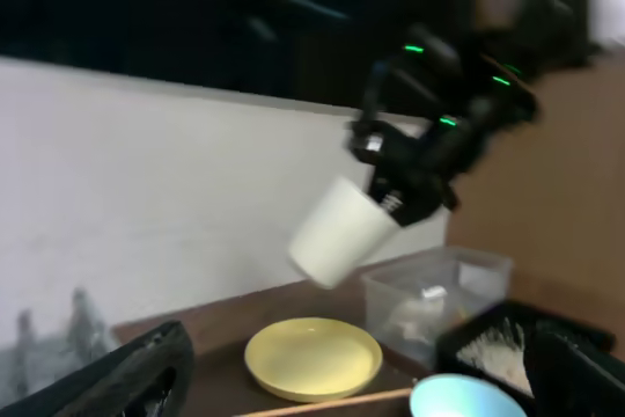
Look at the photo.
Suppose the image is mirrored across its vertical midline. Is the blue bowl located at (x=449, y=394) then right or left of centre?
left

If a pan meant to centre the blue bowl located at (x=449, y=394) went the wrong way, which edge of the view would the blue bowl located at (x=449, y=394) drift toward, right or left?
right

